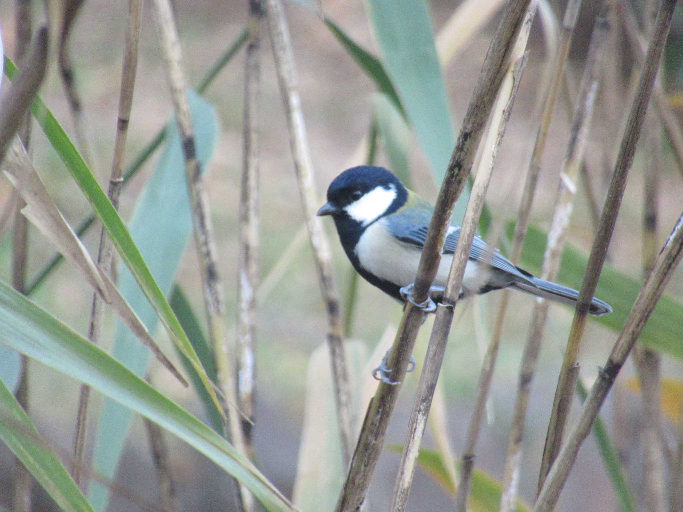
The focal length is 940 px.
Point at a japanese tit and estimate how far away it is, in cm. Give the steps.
Location: (404, 233)
Opposite edges: (328, 201), (610, 311)
Span in the image = √((610 − 328)² + (311 − 201)²) = 303 px
Real span ≈ 12.8 cm
Depth = focal length × real span ÷ span in the image = 940 × 12.8 ÷ 303 = 39.7 cm
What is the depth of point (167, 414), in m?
0.23
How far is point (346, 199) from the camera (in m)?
0.40
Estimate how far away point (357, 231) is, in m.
0.41
